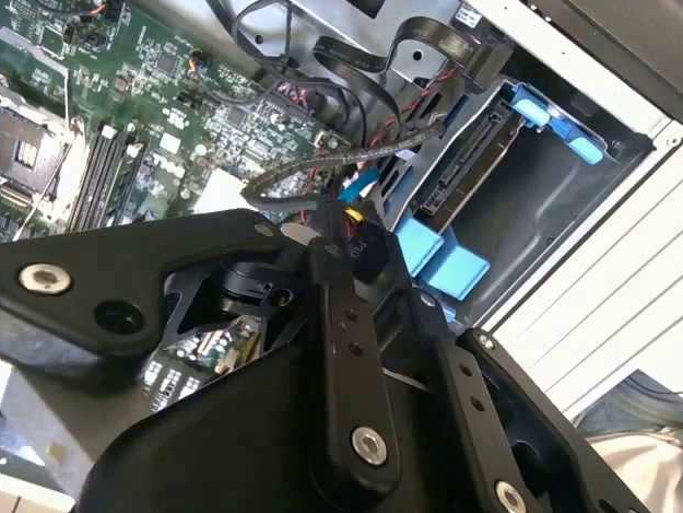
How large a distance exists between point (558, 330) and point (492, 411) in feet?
1.259

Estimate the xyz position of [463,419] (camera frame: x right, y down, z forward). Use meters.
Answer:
(0.023, 0.031, 0.083)

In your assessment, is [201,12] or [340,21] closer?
[340,21]

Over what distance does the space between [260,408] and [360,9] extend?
0.683 feet

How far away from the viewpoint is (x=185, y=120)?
32.5 cm

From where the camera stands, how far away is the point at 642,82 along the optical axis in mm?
163

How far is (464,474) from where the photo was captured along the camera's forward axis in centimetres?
7.4

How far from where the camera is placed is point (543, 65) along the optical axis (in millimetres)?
179

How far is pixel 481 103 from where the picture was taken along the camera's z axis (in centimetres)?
18.7

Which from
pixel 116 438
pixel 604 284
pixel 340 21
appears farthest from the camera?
pixel 604 284

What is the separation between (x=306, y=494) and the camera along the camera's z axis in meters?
0.065

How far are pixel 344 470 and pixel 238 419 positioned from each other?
2.0cm

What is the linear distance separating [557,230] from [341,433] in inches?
7.29

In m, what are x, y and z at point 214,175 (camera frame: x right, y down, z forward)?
(-0.099, -0.063, 0.338)

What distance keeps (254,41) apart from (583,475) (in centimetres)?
31.8

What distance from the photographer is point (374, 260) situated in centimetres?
15.4

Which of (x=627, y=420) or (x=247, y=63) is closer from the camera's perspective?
(x=247, y=63)

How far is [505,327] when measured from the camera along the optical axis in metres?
0.427

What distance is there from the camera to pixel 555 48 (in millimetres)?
159

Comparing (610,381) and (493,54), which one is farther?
(610,381)

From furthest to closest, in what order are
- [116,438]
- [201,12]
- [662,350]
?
1. [662,350]
2. [201,12]
3. [116,438]

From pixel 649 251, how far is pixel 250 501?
426 millimetres

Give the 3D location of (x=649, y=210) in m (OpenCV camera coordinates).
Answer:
(0.258, -0.038, 0.359)
